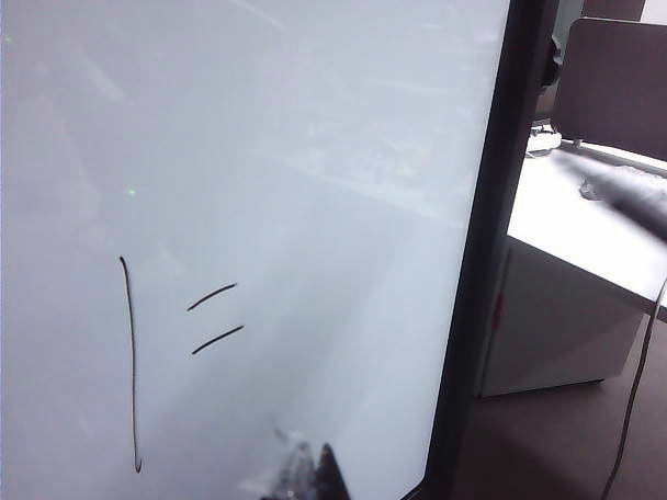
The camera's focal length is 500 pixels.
Query: Along the approach direction, how far must the gripper still advance to reach the whiteboard at pixel (281,148), in m?
Result: approximately 0.18m
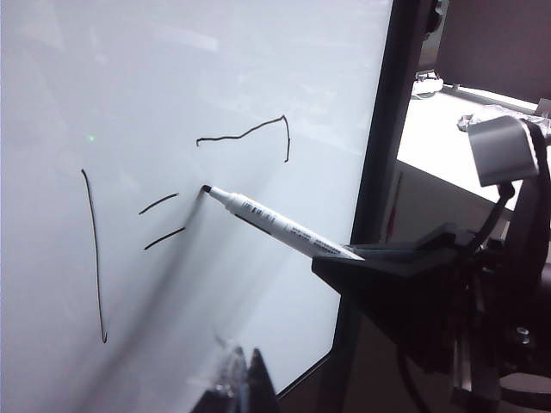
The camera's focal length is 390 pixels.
Query: Along the approach direction, how far must the gripper still advance to reach the whiteboard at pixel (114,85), in m?
Result: approximately 0.14m
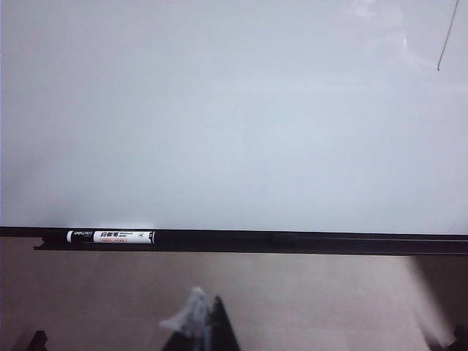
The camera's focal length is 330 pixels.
Query: Along the approach direction, how far must the gripper still advance to reach the whiteboard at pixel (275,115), in m?
Result: approximately 0.29m
